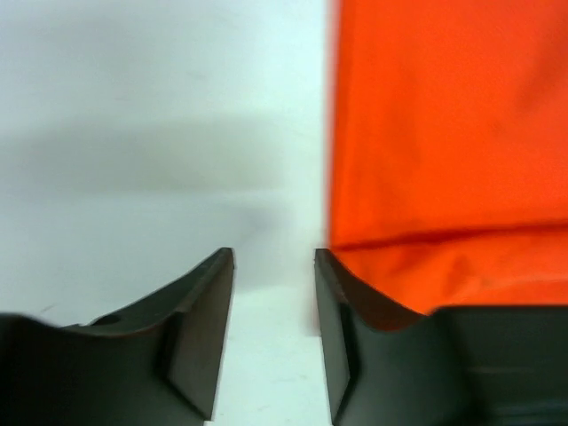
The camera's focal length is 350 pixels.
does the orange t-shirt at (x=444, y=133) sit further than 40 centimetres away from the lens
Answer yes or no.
no
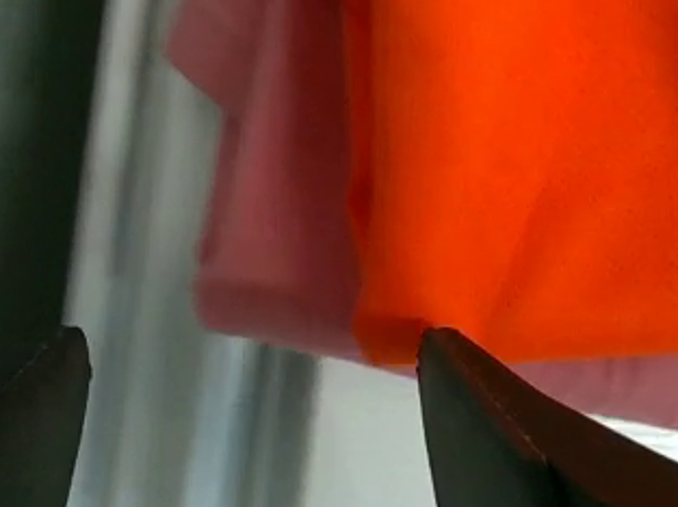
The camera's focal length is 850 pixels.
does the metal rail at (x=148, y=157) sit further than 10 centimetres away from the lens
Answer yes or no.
yes
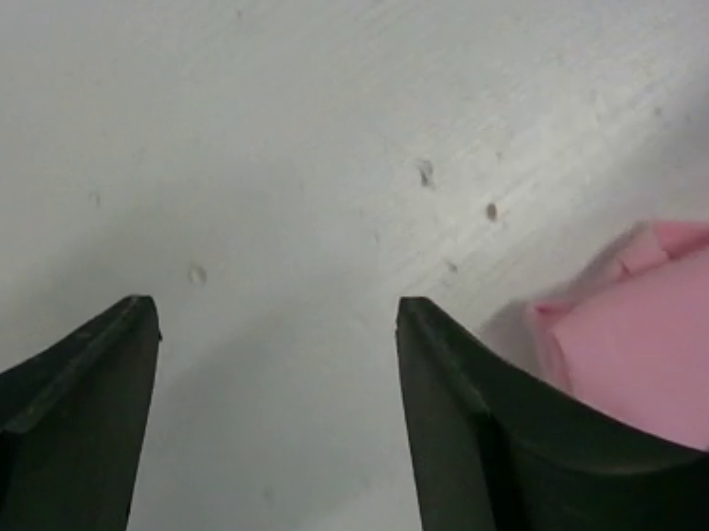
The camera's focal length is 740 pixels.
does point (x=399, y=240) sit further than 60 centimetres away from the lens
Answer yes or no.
no
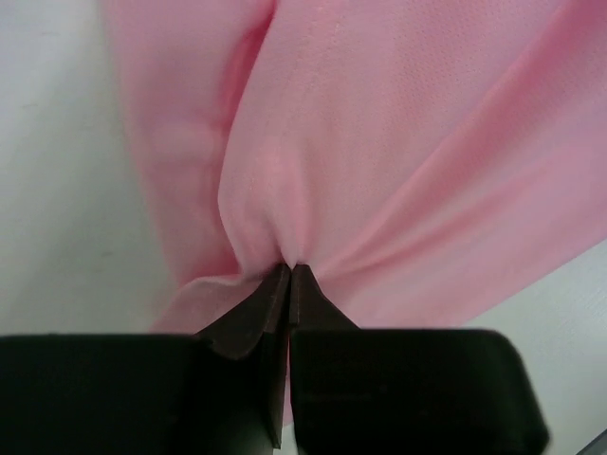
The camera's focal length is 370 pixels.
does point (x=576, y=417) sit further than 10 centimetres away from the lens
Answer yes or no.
yes
